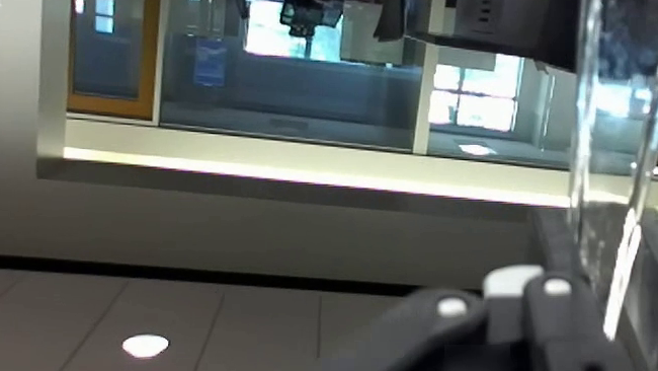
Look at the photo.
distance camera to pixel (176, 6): 6.21 m
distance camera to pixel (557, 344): 0.10 m
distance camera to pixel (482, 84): 6.05 m
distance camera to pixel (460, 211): 4.97 m
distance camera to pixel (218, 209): 4.86 m
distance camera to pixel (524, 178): 5.84 m
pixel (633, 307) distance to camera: 0.14 m
